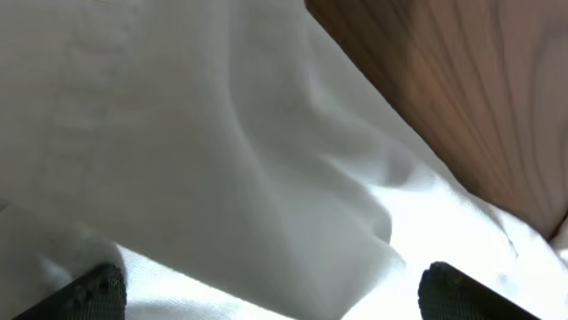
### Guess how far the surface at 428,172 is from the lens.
15.6 cm

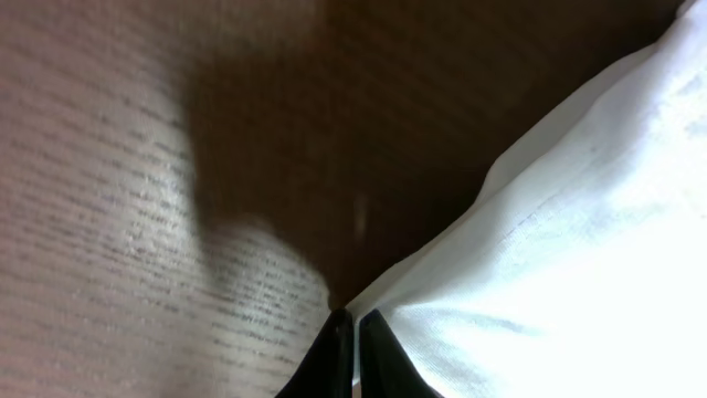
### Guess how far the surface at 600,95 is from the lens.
8.4 cm

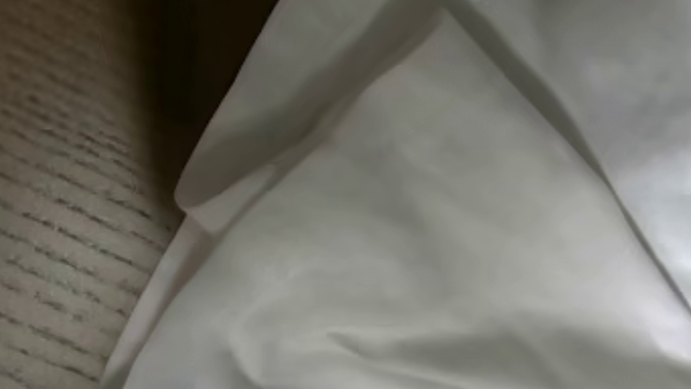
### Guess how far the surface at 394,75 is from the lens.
15.6 cm

